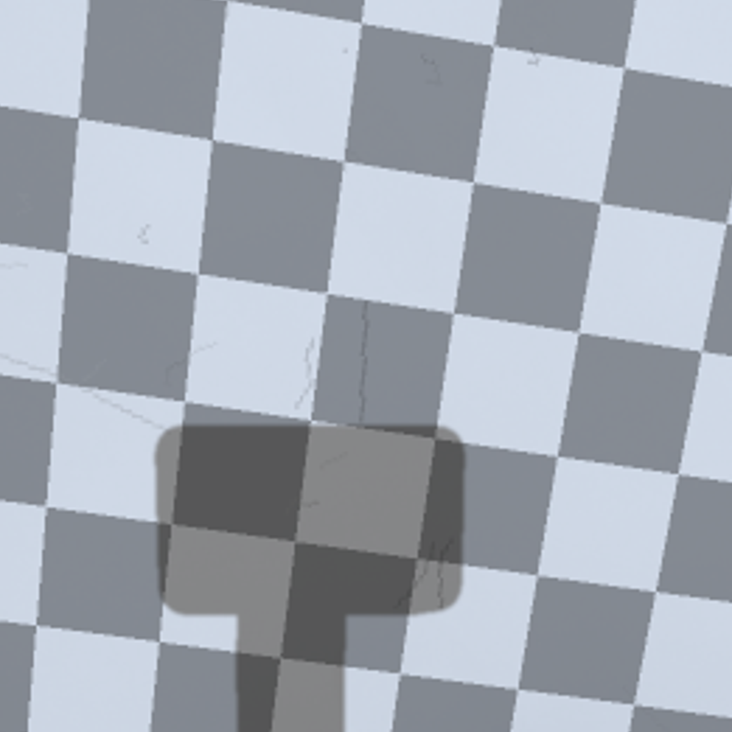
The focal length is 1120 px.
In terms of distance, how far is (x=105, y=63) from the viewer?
15.5cm

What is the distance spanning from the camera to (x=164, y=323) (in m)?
0.157

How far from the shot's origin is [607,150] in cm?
15.3

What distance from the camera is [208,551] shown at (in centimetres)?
15.9

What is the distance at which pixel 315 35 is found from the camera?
154 millimetres
